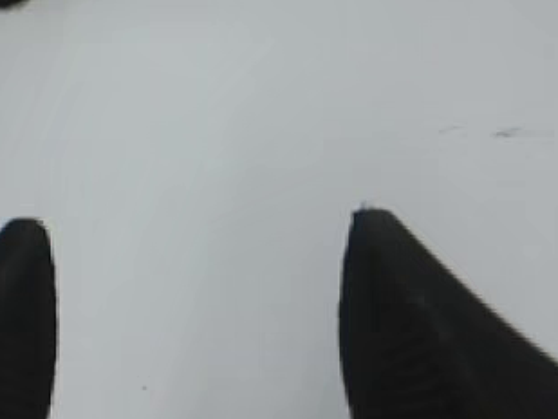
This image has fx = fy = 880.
**Question:** Judging from the image, how far is the surface at <89, 378> from the surface at <273, 165> in cm?
**Answer:** 11.5 cm

**Question:** Has the surface at <549, 223> got more than 30 cm of space between it and the camera? Write 1 for yes and 0 for no.
**Answer:** 1

**Question:** Tell me how far into the scene the surface at <266, 58> sits, measured from the camera. (Unit: cm)
**Answer:** 40.4 cm

**Question:** Estimate depth: the surface at <273, 165>. (Unit: cm)
**Answer:** 37.7 cm

**Question:** distance from camera to the surface at <387, 289> in cm?
**Answer:** 10.2 cm

**Question:** Guess how far the surface at <64, 154> is from the lens. (Unit: cm)
**Answer:** 36.8 cm

